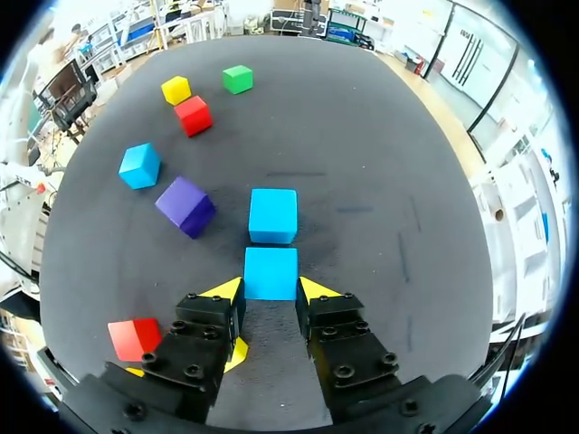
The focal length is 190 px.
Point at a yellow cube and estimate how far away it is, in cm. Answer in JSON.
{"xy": [175, 89], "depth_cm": 19.4}
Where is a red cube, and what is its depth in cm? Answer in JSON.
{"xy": [194, 115], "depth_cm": 16.5}
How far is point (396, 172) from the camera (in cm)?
18.1
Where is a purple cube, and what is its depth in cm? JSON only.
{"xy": [187, 207], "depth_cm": 11.9}
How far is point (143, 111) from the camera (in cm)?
20.7
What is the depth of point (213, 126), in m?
0.192
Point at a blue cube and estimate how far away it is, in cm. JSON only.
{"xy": [270, 273], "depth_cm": 10.0}
